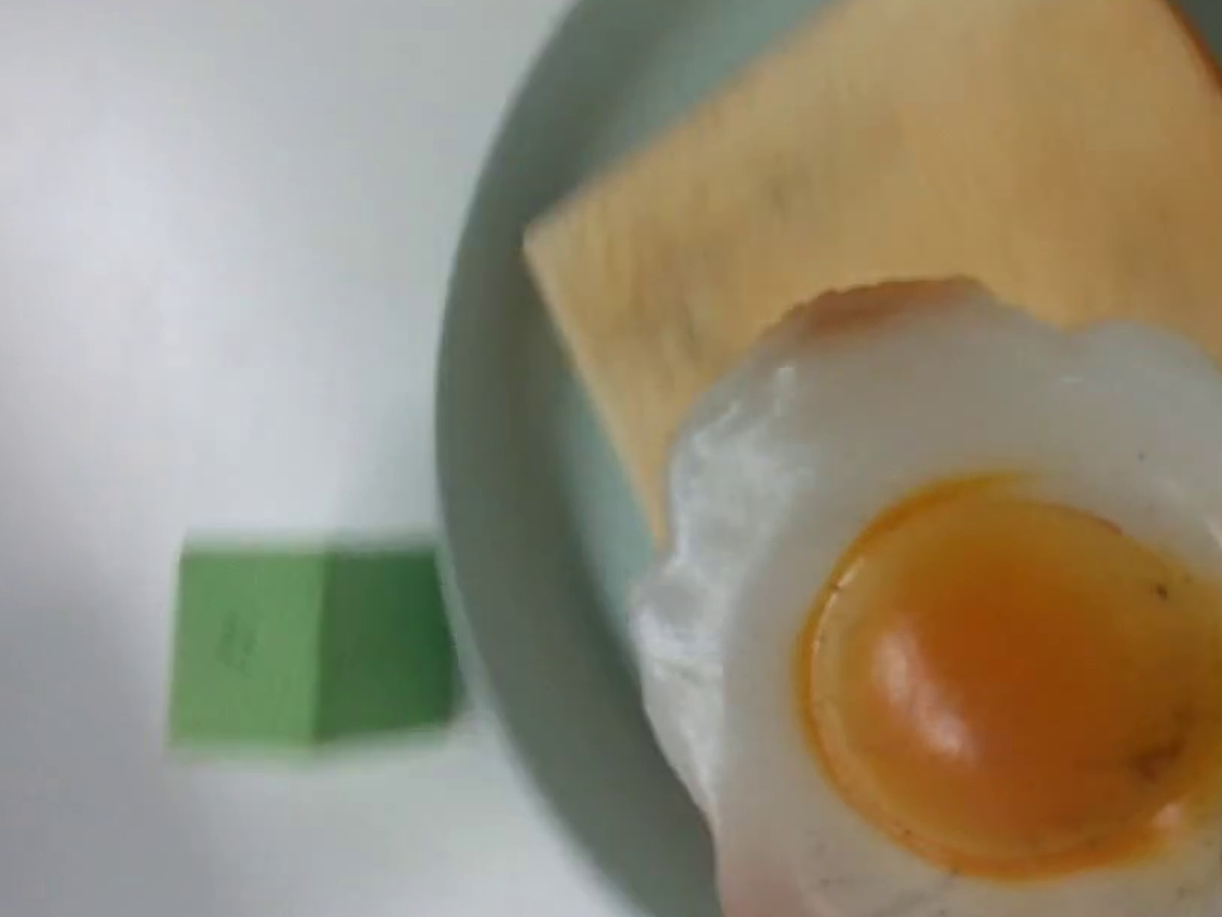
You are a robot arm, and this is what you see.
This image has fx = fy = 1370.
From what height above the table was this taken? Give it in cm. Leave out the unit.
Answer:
21.8
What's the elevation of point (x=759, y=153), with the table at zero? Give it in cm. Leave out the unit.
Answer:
2.5
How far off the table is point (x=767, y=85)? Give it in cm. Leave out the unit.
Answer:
2.5
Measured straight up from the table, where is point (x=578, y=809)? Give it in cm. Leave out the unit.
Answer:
2.0
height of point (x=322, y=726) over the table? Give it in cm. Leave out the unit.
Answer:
3.3
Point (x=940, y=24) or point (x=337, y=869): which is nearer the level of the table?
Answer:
point (x=337, y=869)
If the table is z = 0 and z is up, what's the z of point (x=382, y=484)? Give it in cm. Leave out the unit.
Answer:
0.0
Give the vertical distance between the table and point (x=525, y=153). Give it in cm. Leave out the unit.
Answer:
1.5
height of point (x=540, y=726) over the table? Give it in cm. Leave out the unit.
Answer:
1.8
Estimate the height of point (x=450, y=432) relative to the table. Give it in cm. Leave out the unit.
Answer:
1.8
